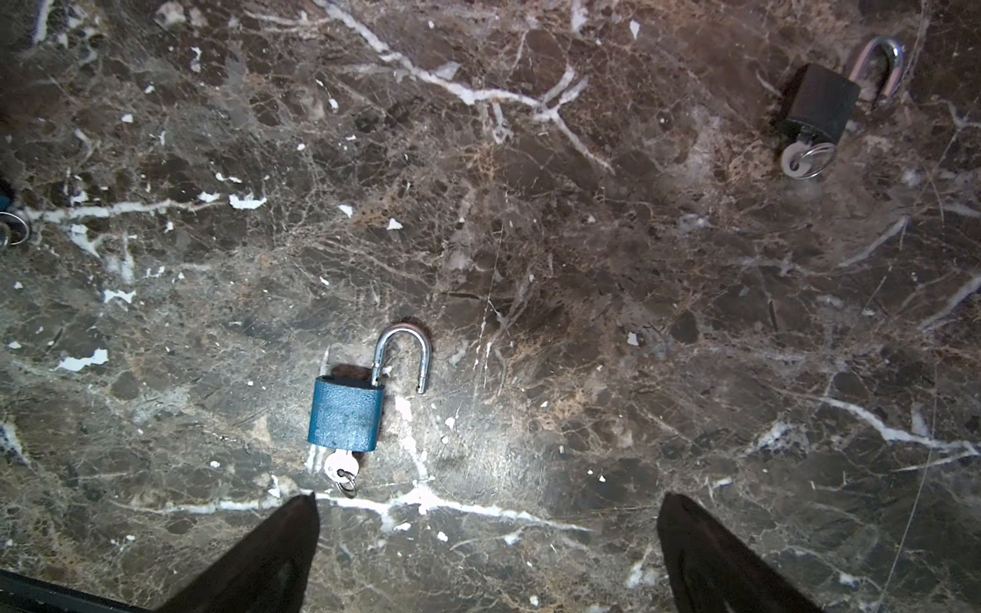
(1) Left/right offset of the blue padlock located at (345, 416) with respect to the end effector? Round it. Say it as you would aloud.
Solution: Eight centimetres to the left
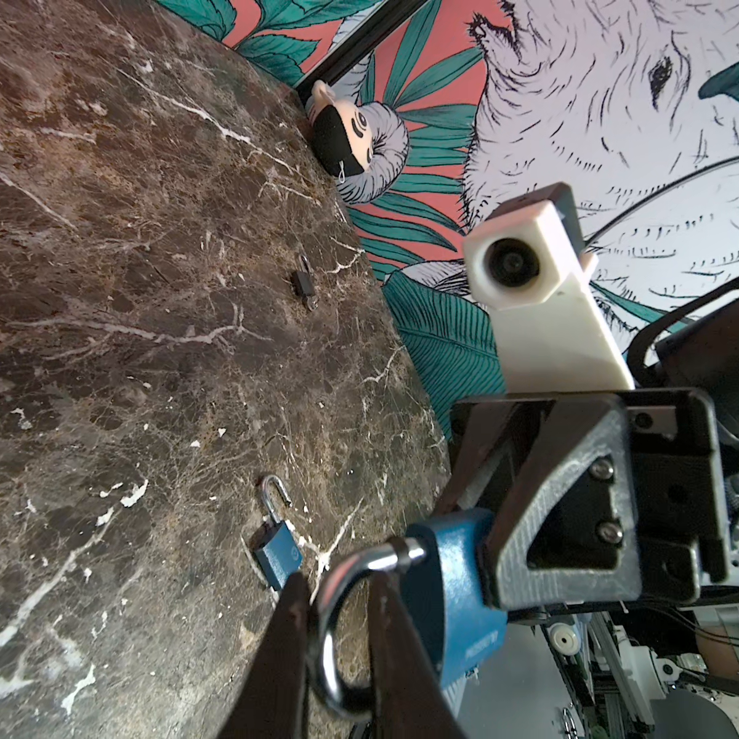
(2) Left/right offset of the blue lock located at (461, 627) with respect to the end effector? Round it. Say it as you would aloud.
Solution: Three centimetres to the right
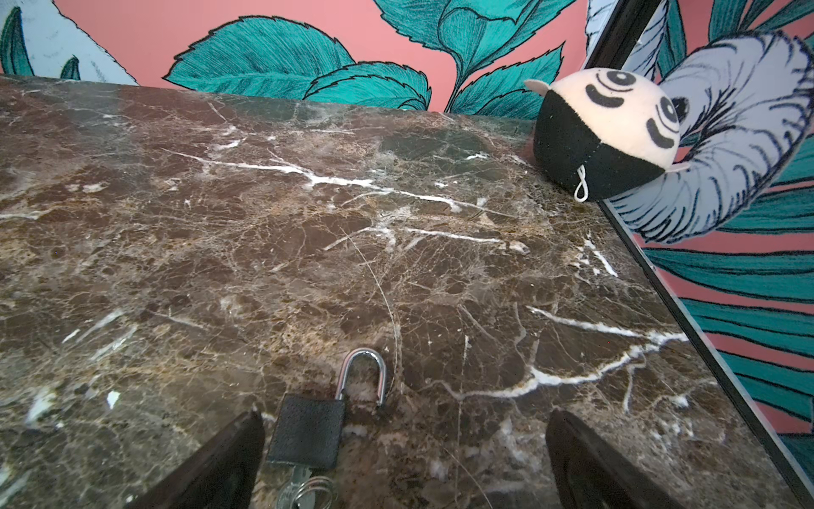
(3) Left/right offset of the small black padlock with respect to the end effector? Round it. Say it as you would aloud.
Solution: Four centimetres to the left
